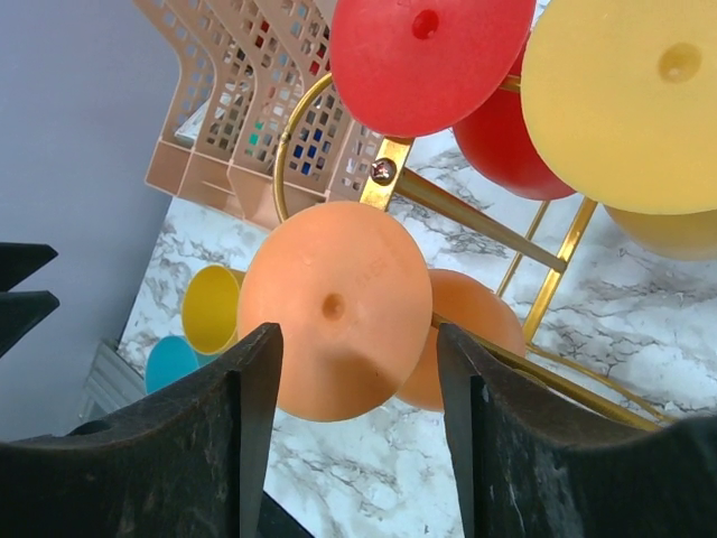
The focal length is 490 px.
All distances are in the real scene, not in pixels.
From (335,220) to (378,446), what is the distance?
41.7cm

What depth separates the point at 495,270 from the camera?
0.481 m

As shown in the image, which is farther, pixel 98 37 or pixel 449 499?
pixel 98 37

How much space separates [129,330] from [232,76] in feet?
1.449

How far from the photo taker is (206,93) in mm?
708

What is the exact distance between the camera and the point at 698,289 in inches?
15.10

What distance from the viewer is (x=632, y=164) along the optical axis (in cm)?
11.7

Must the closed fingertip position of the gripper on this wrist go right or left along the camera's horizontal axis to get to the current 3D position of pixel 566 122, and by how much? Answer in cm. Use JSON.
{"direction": "right", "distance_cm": 5.4}

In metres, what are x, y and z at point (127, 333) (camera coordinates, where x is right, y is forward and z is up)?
(-0.379, 0.810, -0.106)

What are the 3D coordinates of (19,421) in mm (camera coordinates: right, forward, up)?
(-540, 790, -244)

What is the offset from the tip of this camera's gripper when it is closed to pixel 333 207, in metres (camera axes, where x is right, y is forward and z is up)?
(-0.010, 0.020, 0.041)

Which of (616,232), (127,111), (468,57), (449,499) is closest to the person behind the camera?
(468,57)

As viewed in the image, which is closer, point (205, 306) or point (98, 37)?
point (205, 306)

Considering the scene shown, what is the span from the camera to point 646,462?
0.038m

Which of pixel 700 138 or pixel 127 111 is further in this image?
pixel 127 111

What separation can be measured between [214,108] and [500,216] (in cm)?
39.6

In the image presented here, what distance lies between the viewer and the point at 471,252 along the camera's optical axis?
49.9 centimetres

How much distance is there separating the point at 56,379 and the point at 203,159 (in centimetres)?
46.4

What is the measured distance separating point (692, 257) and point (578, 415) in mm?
196

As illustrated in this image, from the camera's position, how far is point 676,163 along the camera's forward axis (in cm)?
11.2

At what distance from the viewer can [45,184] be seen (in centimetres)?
69.1

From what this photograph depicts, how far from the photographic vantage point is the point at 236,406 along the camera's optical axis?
0.100 m

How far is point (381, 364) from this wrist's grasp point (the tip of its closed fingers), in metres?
0.013

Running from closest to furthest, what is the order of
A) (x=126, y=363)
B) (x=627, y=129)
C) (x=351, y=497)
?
1. (x=627, y=129)
2. (x=351, y=497)
3. (x=126, y=363)

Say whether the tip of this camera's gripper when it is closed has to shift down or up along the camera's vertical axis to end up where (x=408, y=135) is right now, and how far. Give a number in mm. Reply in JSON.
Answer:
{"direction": "up", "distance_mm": 63}

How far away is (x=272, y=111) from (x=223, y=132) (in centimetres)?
8.3

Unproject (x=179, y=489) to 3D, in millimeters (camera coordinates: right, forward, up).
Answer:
(-26, 72, -33)
